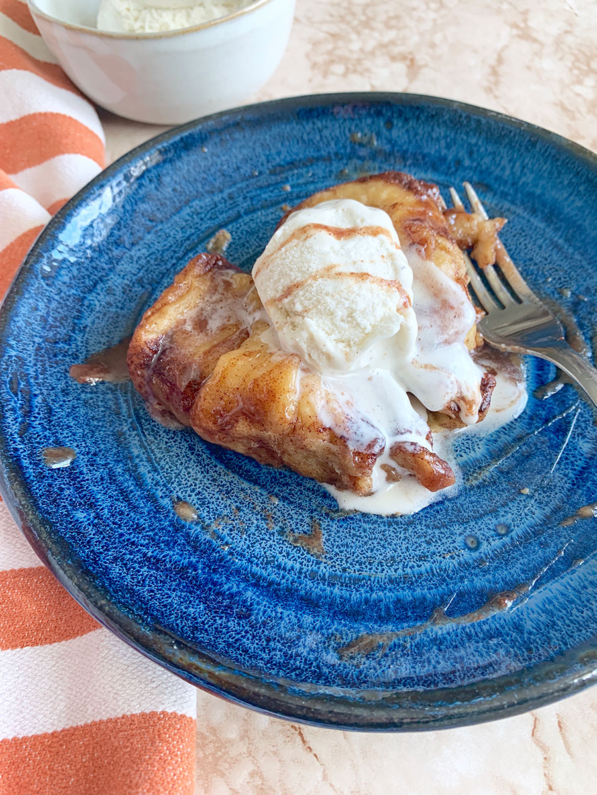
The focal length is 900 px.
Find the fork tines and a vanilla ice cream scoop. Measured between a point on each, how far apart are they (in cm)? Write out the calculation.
Fork tines: pixel (509, 271), depth ~ 37.0 cm
Vanilla ice cream scoop: pixel (337, 286), depth ~ 30.8 cm
Difference in the image plane ~ 7.4 cm
Depth difference = 37.0 - 30.8 = 6.2 cm
Straight-line distance = sqrt(difference in the image plane**2 + depth difference**2) = sqrt(7.4**2 + 6.2**2) = 9.7 cm
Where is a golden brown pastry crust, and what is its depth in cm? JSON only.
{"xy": [277, 385], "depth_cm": 30.0}
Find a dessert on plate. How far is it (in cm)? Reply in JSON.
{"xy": [331, 343], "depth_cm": 30.6}
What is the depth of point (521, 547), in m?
0.30
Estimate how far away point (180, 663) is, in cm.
26.9
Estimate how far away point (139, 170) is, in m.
0.39
